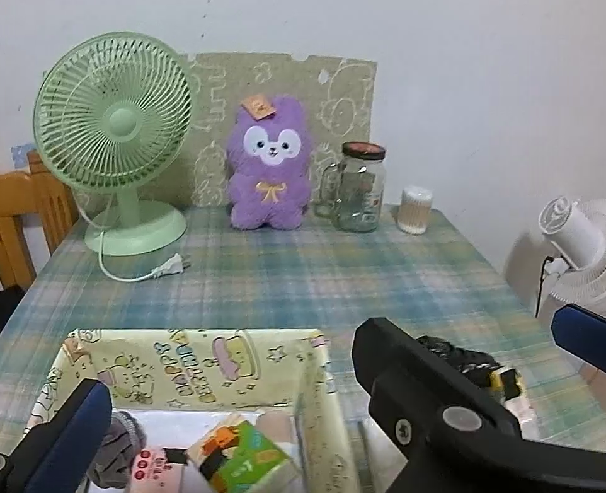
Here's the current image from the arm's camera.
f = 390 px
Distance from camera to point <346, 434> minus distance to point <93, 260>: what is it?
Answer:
That's about -12.4 inches.
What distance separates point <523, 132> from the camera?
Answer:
29.2 inches.
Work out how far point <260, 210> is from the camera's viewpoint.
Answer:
About 24.2 inches.
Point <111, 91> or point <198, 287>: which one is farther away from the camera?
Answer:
My answer is point <198, 287>.
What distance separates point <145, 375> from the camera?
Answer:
10.8 inches, roughly.
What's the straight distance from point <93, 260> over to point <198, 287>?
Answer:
They're about 7.3 inches apart.
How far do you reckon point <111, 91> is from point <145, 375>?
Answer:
My estimate is 13.2 inches.
